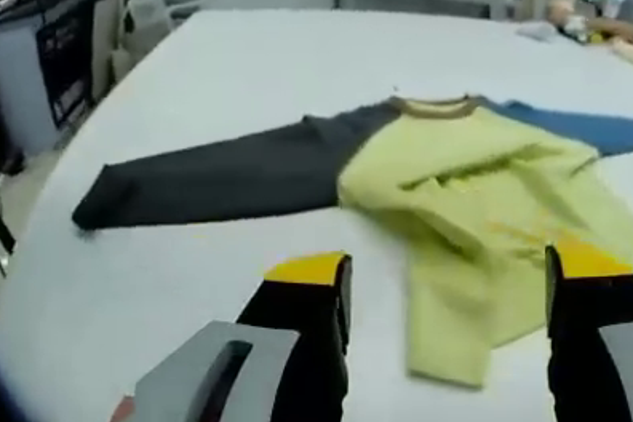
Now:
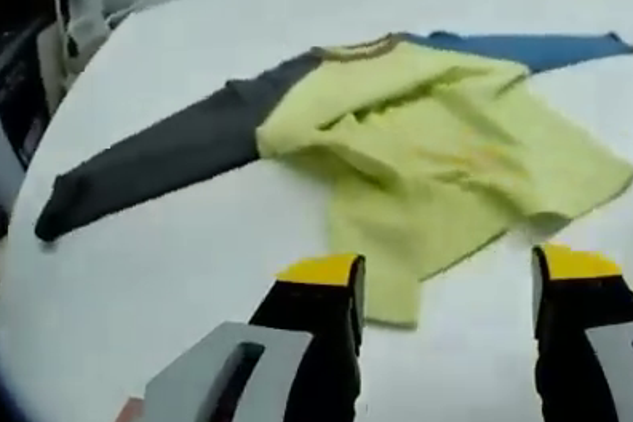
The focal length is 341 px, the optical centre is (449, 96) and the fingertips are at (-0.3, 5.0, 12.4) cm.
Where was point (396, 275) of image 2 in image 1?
[470, 341]
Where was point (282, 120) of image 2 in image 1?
[363, 171]
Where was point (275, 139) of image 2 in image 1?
[356, 190]
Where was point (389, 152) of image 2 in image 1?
[470, 222]
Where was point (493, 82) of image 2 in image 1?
[566, 163]
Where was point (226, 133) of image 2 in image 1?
[302, 171]
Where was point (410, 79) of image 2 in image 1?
[490, 150]
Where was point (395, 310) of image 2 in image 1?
[465, 372]
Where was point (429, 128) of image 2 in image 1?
[508, 203]
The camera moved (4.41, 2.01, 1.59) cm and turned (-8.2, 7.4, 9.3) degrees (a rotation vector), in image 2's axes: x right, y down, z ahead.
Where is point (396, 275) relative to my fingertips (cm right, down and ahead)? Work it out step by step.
Same point in image 1: (470, 341)
Lens distortion: too large to triangulate
Estimated depth: about 18.0 cm
Right of the camera: about -3.1 cm
Down from the camera: about 10.6 cm
Offset = (right, down, depth) - fingertips = (-3.1, 10.6, 18.0) - (-0.3, 5.0, 12.4) = (-2.8, 5.6, 5.6) cm
Between the fingers? no
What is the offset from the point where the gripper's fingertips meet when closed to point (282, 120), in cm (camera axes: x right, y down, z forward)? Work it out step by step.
Same point in image 1: (363, 171)
Lens distortion: too large to triangulate
Estimated depth: about 28.9 cm
Right of the camera: about -15.6 cm
Down from the camera: about 2.3 cm
Offset = (right, down, depth) - fingertips = (-15.6, 2.3, 28.9) - (-0.3, 5.0, 12.4) = (-15.3, -2.7, 16.5) cm
Between the fingers? no
